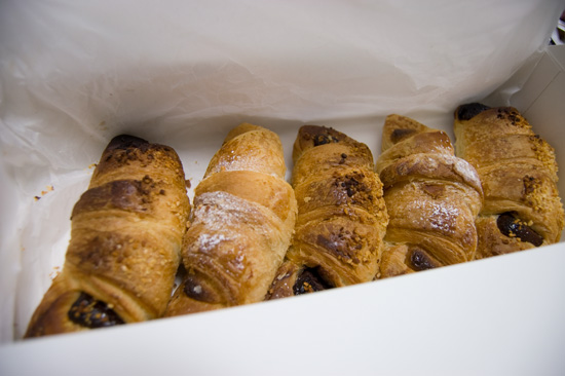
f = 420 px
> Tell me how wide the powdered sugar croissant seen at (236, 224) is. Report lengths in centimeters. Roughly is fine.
Approx. 6 centimeters
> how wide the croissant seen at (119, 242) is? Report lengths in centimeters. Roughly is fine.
Approx. 6 centimeters
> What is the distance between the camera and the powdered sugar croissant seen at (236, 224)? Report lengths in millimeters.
Approx. 237 millimeters
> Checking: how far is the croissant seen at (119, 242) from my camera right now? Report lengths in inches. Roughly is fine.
Approx. 9 inches
